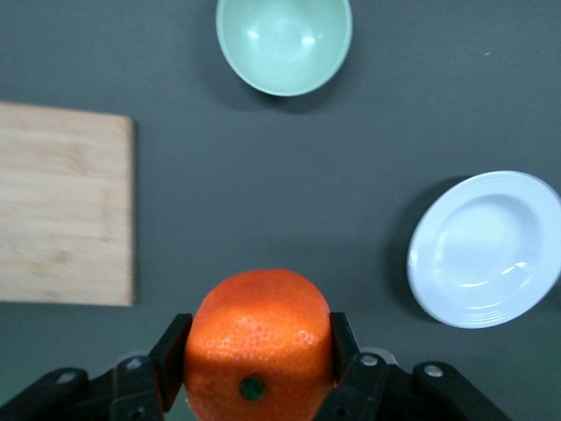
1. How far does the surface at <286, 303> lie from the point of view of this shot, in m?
0.136 metres
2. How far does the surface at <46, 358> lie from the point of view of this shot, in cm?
46.1 centimetres
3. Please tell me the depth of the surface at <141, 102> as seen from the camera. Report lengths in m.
0.395 metres
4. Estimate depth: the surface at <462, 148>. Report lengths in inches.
17.5 inches
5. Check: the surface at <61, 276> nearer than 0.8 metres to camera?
yes
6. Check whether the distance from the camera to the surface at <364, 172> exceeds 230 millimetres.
yes
